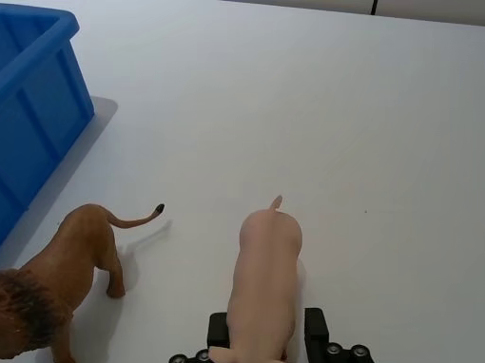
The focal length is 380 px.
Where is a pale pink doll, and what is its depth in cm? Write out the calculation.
Location: (265, 271)
Opposite edges: (230, 296), (296, 303)
Span in the image = sqrt((296 - 230)**2 + (303 - 296)**2) = 66 px
True span ~ 3.0 cm
Depth = focal length * true span / span in the image = 380 * 3.0 / 66 = 17.3 cm
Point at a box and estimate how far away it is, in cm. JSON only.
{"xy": [9, 115], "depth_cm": 20.5}
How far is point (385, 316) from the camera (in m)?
0.191
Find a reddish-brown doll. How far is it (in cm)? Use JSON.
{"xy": [58, 275], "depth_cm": 15.0}
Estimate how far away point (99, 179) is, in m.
0.252
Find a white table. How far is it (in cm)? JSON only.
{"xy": [410, 142], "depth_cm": 27.6}
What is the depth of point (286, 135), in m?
0.281
